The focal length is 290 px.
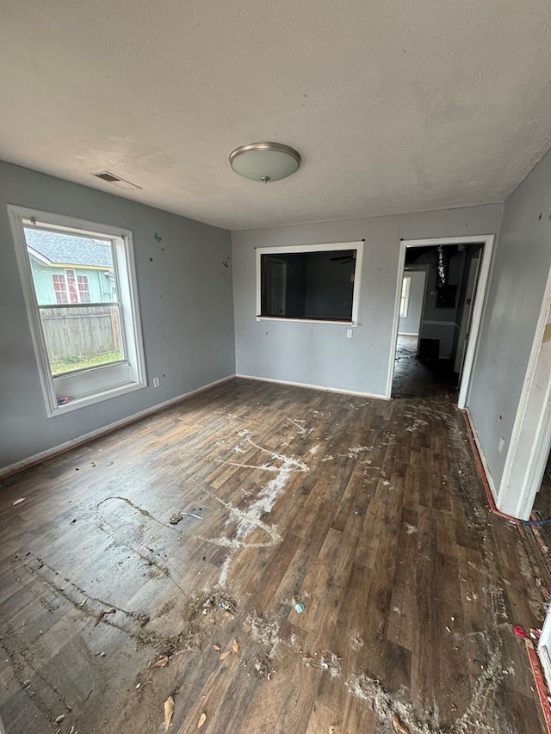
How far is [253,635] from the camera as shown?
1.29 meters

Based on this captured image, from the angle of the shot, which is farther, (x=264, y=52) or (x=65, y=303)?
(x=65, y=303)

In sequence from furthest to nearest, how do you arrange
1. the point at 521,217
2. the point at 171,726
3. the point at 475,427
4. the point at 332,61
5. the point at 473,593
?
the point at 475,427 > the point at 521,217 > the point at 473,593 > the point at 332,61 > the point at 171,726

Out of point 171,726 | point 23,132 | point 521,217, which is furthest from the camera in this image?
point 521,217

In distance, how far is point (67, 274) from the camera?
2.76 m

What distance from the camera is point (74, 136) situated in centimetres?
183

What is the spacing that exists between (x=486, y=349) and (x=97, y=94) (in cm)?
361

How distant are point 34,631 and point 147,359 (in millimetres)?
2641

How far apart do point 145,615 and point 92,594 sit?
1.07ft

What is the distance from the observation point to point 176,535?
1829mm

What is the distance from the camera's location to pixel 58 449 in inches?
108

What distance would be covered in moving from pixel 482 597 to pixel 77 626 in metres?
1.94

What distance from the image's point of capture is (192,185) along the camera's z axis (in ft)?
8.69

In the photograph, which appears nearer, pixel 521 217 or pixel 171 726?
pixel 171 726

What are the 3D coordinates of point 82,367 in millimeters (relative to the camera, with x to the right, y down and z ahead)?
(-2008, 9, 3014)

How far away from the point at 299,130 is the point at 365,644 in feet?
8.72

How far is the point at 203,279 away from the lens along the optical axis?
424cm

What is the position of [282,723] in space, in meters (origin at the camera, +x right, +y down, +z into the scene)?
(0.03, 1.25, 1.02)

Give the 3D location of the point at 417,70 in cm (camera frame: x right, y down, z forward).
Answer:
(62, -129, 126)

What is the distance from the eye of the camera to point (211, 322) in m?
4.51

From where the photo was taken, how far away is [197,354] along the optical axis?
4.34 meters

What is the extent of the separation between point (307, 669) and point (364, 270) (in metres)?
3.88

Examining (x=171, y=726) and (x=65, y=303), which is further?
(x=65, y=303)
